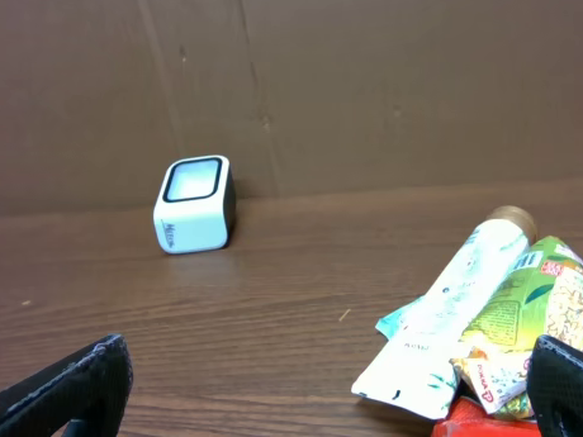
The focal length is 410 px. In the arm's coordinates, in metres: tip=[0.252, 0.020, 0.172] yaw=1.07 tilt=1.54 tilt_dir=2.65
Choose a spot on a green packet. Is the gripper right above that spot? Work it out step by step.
Green packet: pixel (551, 295)
Where the gripper would land: below the image
Error right in the image ≈ 0.126 m
Error up in the image ≈ 0.134 m
Image right, in the arm's axes = (cos(yaw), sin(yaw)) = (cos(1.07), sin(1.07)) = (0.480, 0.877)
Image up, in the arm's axes = (-sin(yaw), cos(yaw)) = (-0.877, 0.480)
Move = error right × image right + error up × image up = 0.126 × (0.480, 0.877) + 0.134 × (-0.877, 0.480) = (-0.057, 0.175) m
Target = tip + move = (0.252, 0.020) + (-0.057, 0.175) = (0.195, 0.195) m
Distance to move = √((-0.057)² + 0.175²) = 0.184 m
Lined up (within 0.02 m)? 0.184 ≥ 0.02, so no
